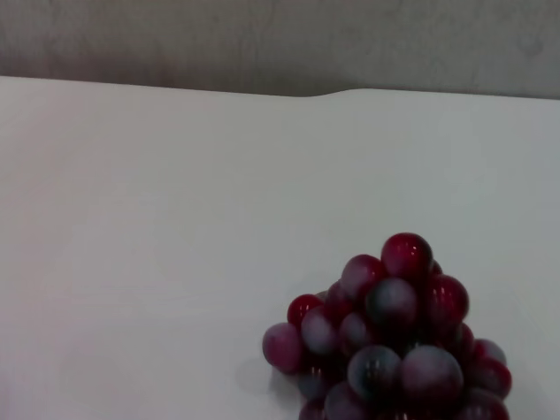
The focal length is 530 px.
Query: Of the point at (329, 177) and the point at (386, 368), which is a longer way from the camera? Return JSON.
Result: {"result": "point at (329, 177)"}
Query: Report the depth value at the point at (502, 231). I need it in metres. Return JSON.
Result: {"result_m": 0.321}
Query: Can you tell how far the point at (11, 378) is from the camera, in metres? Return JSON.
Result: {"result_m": 0.246}
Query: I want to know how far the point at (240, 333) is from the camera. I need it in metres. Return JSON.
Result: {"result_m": 0.263}
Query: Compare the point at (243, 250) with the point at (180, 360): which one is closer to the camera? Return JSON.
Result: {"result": "point at (180, 360)"}
